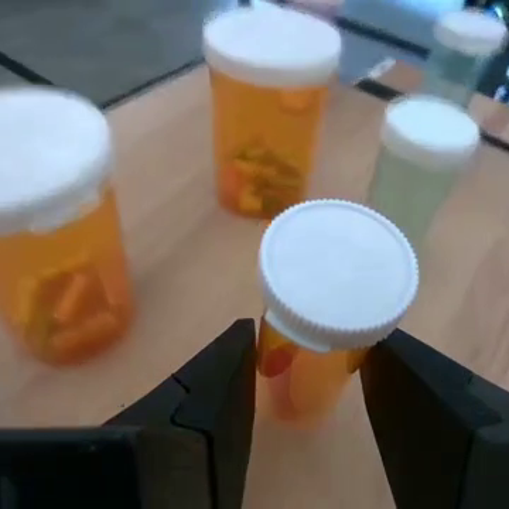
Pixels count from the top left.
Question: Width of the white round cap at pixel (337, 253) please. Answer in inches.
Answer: 1.0 in

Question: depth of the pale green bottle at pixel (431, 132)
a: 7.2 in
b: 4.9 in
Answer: b: 4.9 in

